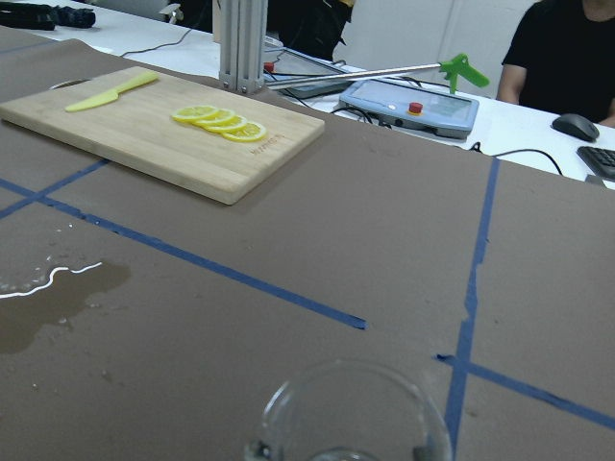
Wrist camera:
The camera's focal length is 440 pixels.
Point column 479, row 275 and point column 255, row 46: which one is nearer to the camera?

point column 479, row 275

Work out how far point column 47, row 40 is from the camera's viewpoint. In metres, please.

0.817m

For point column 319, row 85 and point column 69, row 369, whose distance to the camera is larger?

point column 319, row 85

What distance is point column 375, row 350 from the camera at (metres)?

0.315m

